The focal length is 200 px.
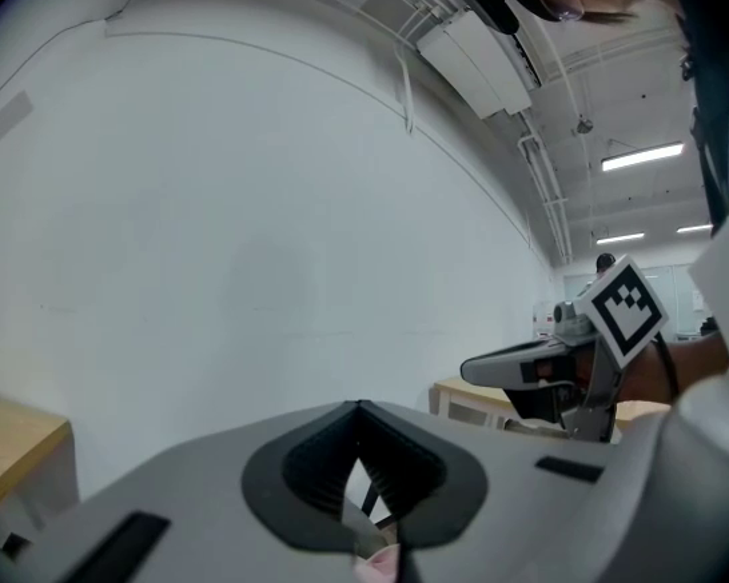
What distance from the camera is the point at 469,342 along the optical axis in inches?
40.72

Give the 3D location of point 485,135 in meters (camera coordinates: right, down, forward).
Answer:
(1.450, -1.872, 1.887)

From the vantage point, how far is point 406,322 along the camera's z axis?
29.85 inches

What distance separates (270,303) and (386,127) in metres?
0.97

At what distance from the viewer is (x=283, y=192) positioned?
0.53 metres

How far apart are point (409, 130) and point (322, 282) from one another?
1.00 m

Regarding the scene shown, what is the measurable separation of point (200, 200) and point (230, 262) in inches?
7.25

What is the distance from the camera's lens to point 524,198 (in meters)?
2.57

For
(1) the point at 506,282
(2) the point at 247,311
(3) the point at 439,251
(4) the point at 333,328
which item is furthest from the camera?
(1) the point at 506,282

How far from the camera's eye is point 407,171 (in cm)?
87.5

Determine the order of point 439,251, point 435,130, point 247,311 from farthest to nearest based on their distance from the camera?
1. point 435,130
2. point 439,251
3. point 247,311

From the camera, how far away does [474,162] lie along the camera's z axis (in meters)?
1.47

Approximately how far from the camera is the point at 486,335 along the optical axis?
3.888ft

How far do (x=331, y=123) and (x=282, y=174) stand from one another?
13.62 inches

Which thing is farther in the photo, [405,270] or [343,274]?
[405,270]

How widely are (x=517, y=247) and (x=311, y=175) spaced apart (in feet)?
7.38

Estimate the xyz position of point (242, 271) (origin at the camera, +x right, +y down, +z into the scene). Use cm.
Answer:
(-30.4, -5.3, 45.2)

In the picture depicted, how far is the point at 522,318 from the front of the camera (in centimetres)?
179.0

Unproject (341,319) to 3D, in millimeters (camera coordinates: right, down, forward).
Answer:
(-71, 85, 601)

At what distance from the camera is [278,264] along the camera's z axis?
509 mm

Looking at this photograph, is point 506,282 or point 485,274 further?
point 506,282

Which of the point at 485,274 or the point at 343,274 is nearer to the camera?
the point at 343,274

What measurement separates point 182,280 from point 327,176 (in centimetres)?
53.4
